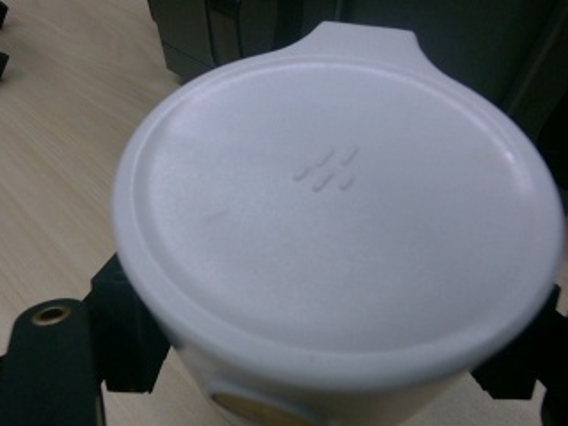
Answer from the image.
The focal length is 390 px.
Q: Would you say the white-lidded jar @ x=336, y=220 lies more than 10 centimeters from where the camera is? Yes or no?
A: no
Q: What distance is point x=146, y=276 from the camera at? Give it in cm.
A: approximately 6 centimeters
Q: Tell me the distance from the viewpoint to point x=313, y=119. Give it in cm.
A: approximately 9 centimeters
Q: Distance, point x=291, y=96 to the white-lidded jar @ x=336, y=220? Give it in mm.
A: approximately 34 millimeters
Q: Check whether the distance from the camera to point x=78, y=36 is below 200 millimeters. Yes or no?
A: no
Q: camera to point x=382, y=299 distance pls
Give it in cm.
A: approximately 6 centimeters
